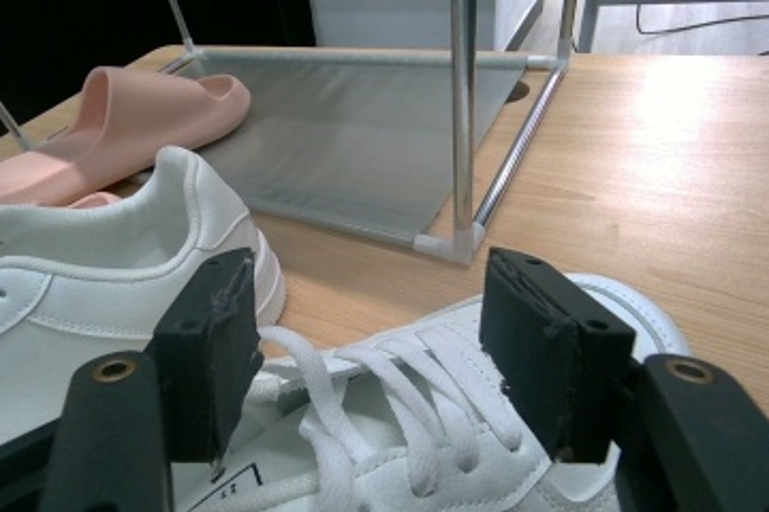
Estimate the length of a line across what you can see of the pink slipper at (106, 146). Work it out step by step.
True size: about 8.1 cm
Edge pixels: (83, 92), (120, 179)
Size in the image = sqrt((120 - 83)^2 + (179 - 92)^2) = 95 px
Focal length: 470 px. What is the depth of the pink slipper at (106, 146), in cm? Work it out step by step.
Distance = focal length * true size / size in the image = 470 * 8.1 / 95 = 40.1 cm
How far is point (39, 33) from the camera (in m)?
1.015
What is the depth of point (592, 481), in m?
0.126
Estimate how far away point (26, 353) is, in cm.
18.1
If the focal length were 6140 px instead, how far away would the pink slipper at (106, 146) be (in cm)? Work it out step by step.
Distance = focal length * true size / size in the image = 6140 * 8.1 / 95 = 523.5 cm
